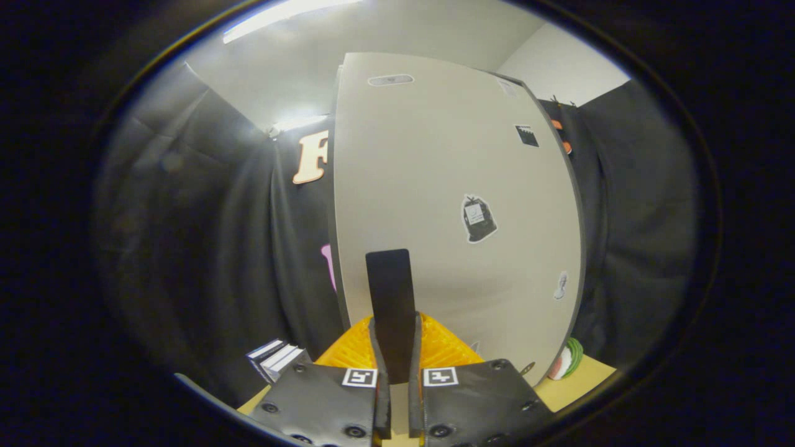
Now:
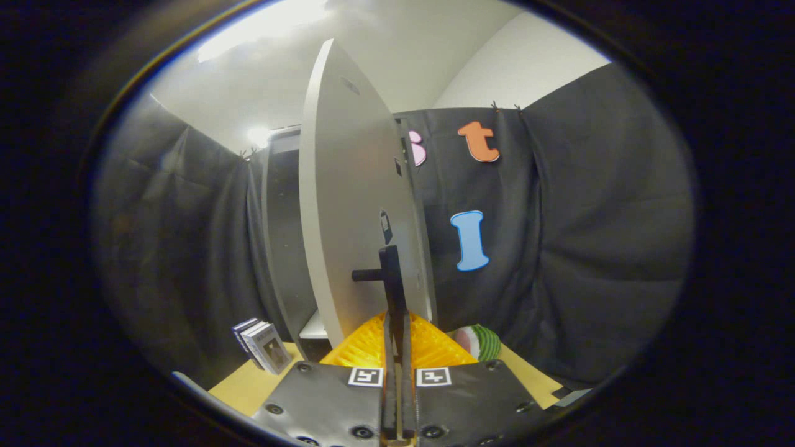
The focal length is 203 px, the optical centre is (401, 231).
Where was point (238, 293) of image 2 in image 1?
[254, 300]
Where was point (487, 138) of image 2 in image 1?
[558, 130]
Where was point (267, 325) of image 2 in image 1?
[297, 352]
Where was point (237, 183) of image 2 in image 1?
[260, 163]
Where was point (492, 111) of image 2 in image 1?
[554, 105]
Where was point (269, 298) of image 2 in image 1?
[294, 307]
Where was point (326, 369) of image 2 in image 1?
on the gripper
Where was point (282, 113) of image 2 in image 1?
[312, 99]
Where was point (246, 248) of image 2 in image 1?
[270, 243]
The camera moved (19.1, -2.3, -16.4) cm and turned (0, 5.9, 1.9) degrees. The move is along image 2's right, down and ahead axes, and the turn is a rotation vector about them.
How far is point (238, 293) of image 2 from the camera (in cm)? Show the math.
In image 1: (254, 300)
Lens distortion: too large to triangulate
Depth by eye: about 73.2 cm
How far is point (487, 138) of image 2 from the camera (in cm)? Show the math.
In image 1: (558, 130)
Lens distortion: too large to triangulate
Depth by eye: about 83.1 cm
